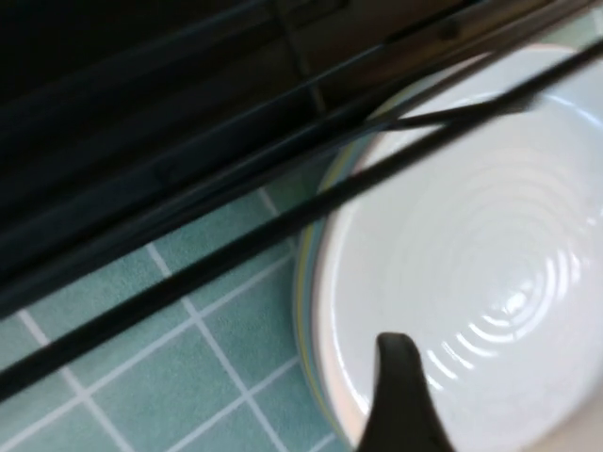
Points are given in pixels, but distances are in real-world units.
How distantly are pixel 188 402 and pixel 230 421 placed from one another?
20mm

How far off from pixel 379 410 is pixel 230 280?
0.520 ft

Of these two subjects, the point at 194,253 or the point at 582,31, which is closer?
the point at 194,253

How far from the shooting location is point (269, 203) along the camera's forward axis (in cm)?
24.1

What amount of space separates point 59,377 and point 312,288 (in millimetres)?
99

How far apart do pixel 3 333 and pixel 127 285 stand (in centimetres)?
4.5

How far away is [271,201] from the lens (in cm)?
24.1

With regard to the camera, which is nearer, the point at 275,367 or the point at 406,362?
the point at 406,362

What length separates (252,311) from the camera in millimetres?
241

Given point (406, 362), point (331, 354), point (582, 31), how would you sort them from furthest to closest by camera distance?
point (582, 31), point (331, 354), point (406, 362)

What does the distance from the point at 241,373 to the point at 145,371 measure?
0.039m

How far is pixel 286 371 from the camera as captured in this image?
0.249 meters

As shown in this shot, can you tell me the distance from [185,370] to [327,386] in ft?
0.198

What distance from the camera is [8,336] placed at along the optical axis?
20.8 centimetres

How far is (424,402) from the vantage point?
0.284 ft

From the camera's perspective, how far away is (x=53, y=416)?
0.713ft

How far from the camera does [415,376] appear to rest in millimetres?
94

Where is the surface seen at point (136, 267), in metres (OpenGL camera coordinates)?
(-0.065, -0.014, -0.222)

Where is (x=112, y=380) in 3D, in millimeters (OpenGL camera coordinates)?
(-73, -58, -222)

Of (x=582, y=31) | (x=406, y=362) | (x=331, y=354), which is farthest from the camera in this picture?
(x=582, y=31)

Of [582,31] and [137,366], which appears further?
[582,31]

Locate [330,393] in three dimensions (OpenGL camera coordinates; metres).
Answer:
(0.010, -0.060, -0.211)

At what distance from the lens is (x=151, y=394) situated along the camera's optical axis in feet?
0.748
